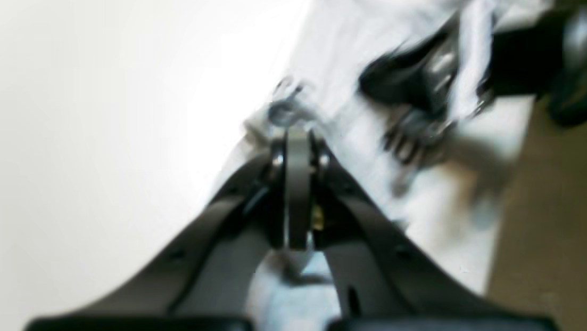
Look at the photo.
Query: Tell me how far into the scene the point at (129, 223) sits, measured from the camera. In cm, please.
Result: 23.7
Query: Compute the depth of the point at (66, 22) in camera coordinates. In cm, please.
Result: 28.2
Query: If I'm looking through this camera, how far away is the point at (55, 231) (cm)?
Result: 22.7
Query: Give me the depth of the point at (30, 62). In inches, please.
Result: 10.5
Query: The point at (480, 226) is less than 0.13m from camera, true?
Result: nope
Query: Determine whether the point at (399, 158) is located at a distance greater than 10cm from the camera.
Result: yep
